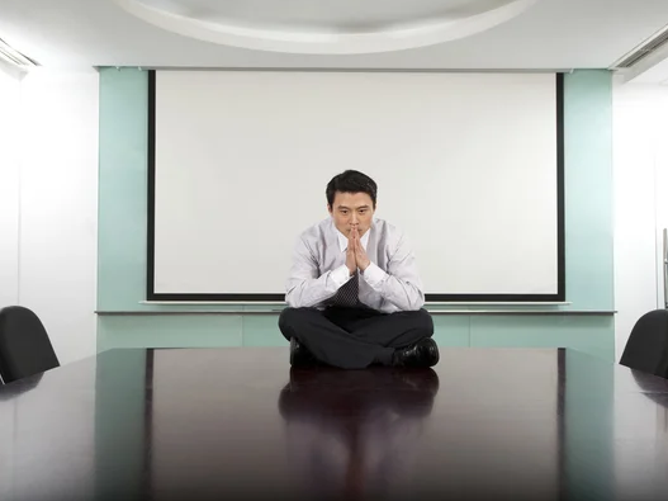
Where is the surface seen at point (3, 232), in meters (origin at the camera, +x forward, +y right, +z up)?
(4.86, -2.68, 0.14)

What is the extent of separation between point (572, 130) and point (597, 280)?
4.11ft

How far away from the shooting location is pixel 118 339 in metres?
4.90

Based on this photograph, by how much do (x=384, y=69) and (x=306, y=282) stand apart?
271cm

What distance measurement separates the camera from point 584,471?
1.00 metres

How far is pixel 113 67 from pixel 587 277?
4.22 meters

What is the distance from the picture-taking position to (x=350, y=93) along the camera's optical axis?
16.0 ft

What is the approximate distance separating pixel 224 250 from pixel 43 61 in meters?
2.05

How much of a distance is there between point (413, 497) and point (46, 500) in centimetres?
54

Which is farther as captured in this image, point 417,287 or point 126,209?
point 126,209

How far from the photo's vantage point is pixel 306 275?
2877 millimetres

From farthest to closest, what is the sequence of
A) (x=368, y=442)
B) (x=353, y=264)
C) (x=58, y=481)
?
(x=353, y=264) > (x=368, y=442) > (x=58, y=481)

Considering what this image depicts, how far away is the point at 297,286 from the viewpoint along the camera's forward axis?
278cm

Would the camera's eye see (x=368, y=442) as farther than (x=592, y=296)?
No

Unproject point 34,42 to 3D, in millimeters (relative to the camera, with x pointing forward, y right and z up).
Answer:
(4325, -2156, 1499)

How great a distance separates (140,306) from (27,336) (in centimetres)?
241

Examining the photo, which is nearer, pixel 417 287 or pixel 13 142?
pixel 417 287

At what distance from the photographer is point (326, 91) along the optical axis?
4.89 metres

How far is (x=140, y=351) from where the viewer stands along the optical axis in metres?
2.73

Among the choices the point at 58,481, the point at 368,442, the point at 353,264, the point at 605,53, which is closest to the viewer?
the point at 58,481

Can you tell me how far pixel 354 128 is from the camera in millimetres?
4893

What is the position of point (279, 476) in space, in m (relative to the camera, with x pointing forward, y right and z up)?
(0.98, -0.09, -0.37)

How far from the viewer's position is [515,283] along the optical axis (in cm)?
489
